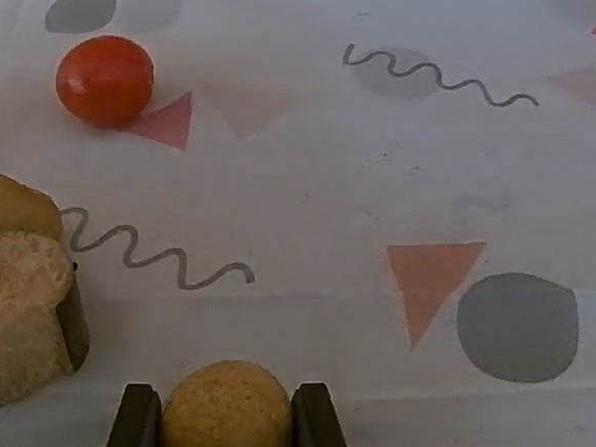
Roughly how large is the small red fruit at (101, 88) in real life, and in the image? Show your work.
Physical size ≈ 2.8 cm
Edges: (85, 120), (126, 39)
Apparent size = √((126 - 85)² + (120 - 39)²) = 91 px
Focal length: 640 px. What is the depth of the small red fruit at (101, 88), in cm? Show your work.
Depth = focal length × physical size / apparent size = 640 × 2.8 / 91 = 19.7 cm
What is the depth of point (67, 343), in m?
0.131
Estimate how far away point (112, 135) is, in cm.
19.3
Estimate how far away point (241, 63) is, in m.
0.212
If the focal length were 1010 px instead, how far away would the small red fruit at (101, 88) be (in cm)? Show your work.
Depth = focal length × physical size / apparent size = 1010 × 2.8 / 91 = 31.1 cm
